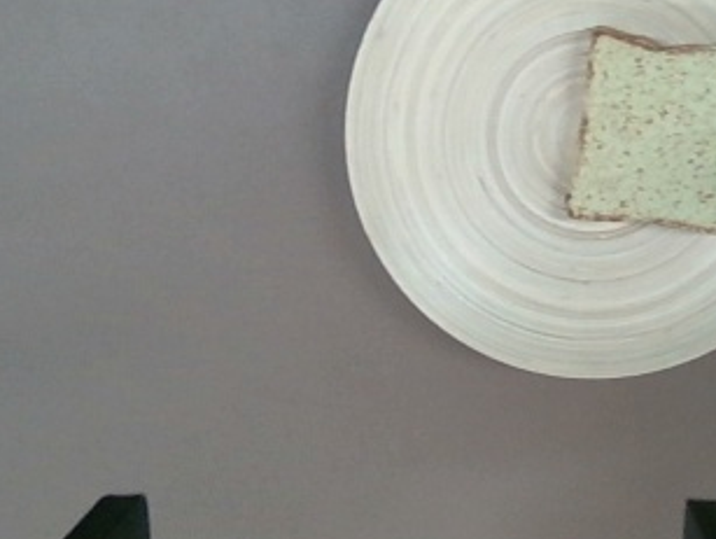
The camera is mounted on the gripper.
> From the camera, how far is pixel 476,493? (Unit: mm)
655 mm.
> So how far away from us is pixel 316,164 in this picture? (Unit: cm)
Close to 60.8 cm.
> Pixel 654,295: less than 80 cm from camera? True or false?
True.
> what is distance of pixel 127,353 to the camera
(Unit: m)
It's 0.671 m away.
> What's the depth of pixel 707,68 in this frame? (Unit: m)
Somewhere near 0.502 m.
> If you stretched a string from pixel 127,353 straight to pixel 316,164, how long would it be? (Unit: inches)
Estimated: 7.7 in.
